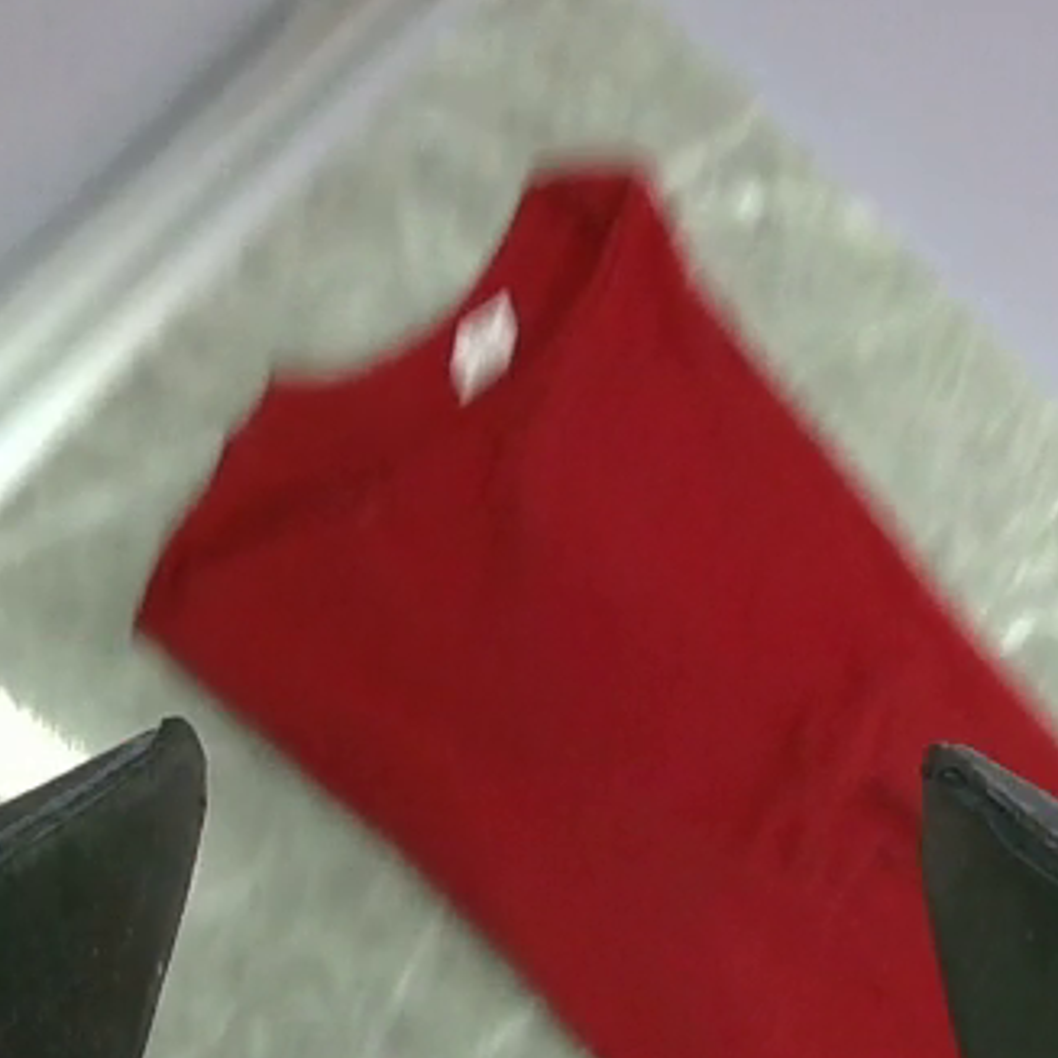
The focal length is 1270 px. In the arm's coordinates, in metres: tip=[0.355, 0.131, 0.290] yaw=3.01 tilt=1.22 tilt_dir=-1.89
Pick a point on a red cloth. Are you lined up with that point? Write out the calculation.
Red cloth: pixel (580, 622)
Spot straight below the gripper: (178, 902)
Error right in the picture: about 0.128 m
Error up in the picture: about 0.104 m
Picture right, in the arm's axes = (cos(yaw), sin(yaw)) = (cos(3.01), sin(3.01)) = (-0.991, 0.131)
Picture up, in the arm's axes = (-sin(yaw), cos(yaw)) = (-0.131, -0.991)
Move = error right * picture right + error up * picture up = 0.128 * (-0.991, 0.131) + 0.104 * (-0.131, -0.991) = (-0.140, -0.086) m
Target = tip + move = (0.355, 0.131) + (-0.140, -0.086) = (0.215, 0.045) m
Distance to move = sqrt((-0.140)^2 + (-0.086)^2) = 0.164 m
Lined up (within 0.02 m)? 0.164 >= 0.02, so no
